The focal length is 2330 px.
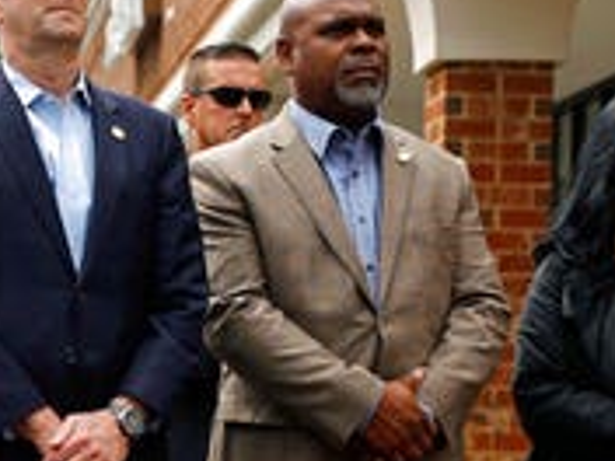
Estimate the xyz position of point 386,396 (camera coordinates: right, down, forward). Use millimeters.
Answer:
(175, 372, 5259)

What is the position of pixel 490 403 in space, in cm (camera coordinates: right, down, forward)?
(90, 86, 1167)

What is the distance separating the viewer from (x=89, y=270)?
501cm

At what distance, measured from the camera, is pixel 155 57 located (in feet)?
76.6

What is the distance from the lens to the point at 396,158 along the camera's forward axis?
5633 mm

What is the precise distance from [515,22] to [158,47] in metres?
11.7

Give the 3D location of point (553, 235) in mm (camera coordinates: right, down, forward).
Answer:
(586, 13, 5663)

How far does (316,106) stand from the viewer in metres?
5.63

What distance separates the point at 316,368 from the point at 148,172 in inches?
22.9

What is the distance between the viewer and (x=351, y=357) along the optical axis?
5437mm

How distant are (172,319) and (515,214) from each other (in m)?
6.57

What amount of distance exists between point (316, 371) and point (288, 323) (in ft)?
0.55

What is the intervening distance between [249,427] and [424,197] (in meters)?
0.70

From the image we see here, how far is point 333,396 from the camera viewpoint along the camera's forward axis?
5240 millimetres

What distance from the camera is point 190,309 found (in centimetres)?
515

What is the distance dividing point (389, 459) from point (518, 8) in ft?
21.6

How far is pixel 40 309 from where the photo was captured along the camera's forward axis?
4.94 m

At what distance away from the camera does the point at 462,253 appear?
5.67m
